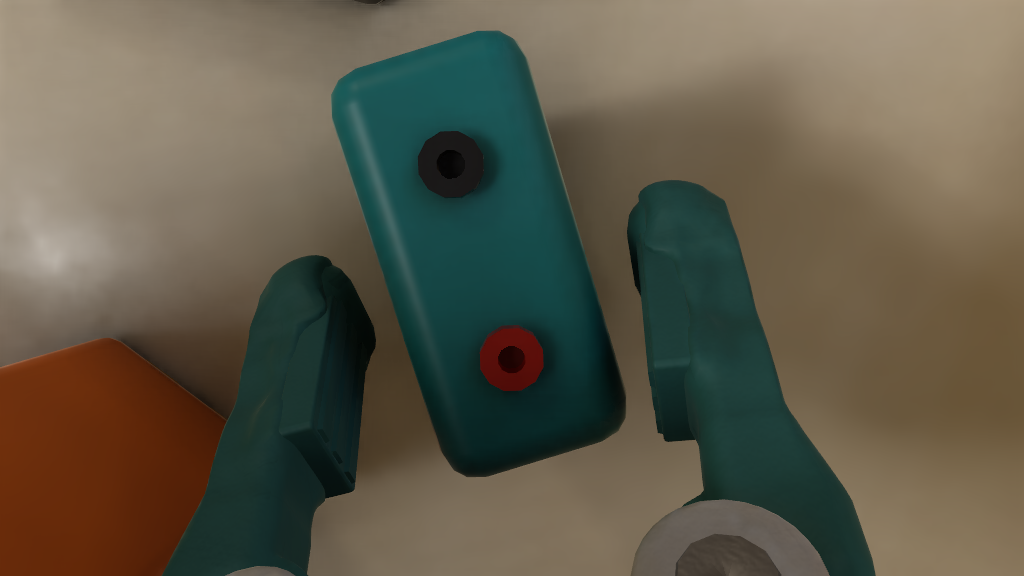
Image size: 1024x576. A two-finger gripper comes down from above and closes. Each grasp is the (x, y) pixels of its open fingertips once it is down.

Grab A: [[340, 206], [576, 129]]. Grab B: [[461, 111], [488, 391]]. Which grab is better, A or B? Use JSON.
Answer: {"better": "A", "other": "too_narrow"}

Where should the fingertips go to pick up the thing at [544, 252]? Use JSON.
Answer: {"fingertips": [[348, 296], [622, 210]]}

